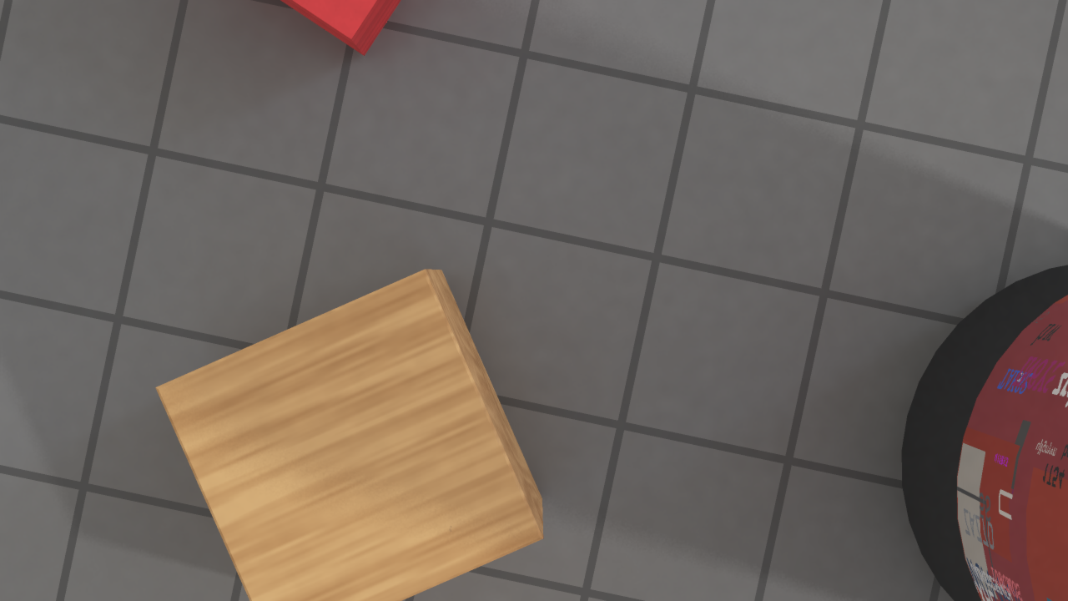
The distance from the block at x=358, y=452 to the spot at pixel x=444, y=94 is 78 millimetres.
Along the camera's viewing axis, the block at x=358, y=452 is 255 millimetres out.
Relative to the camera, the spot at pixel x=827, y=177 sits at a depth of 301 millimetres.
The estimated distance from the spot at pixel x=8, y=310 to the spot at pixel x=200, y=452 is 68 millimetres.
